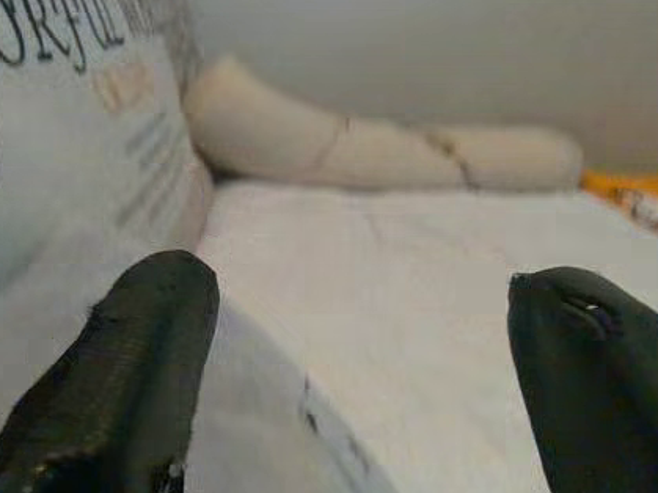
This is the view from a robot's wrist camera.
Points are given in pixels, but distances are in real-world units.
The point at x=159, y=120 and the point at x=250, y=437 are 54.0 cm apart.
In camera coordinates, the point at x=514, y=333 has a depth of 10.0 cm.
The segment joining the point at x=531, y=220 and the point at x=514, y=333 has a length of 93.6 cm.
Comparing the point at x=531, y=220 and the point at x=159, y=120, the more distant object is the point at x=531, y=220.
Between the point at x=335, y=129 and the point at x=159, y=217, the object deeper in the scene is the point at x=335, y=129.
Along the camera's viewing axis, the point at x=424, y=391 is 54.3 cm out.
